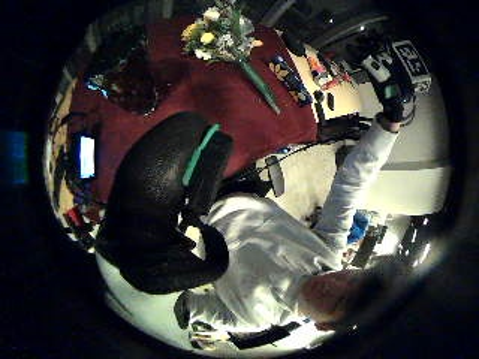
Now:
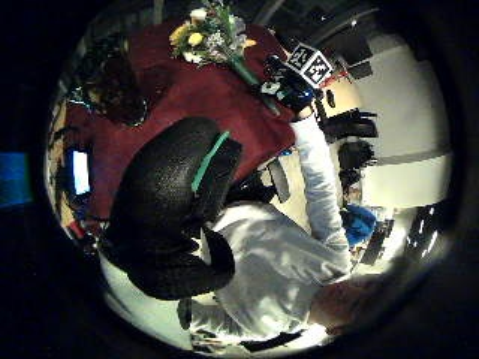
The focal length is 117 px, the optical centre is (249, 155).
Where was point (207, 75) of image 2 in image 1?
[215, 72]
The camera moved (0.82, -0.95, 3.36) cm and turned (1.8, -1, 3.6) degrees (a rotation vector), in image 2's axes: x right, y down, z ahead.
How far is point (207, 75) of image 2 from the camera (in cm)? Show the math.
Same point in image 1: (215, 72)
Lens distortion: too large to triangulate
Depth by eye ≈ 30.4 cm
